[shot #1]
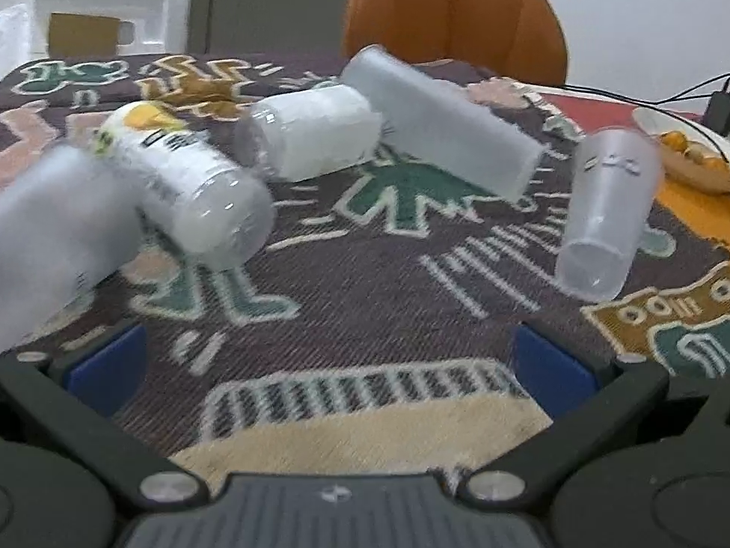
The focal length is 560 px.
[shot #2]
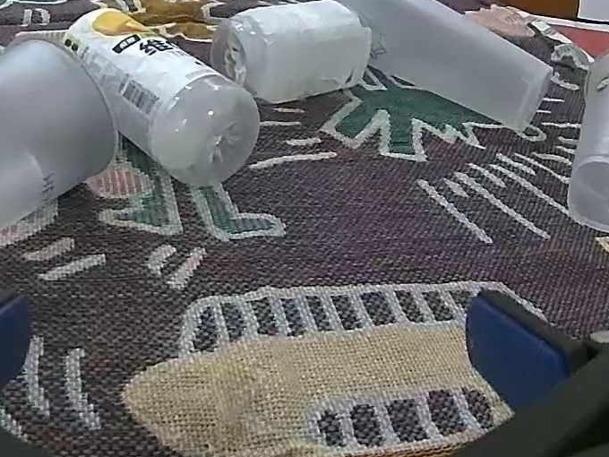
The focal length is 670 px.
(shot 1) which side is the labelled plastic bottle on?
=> left
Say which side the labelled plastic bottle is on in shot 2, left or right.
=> left
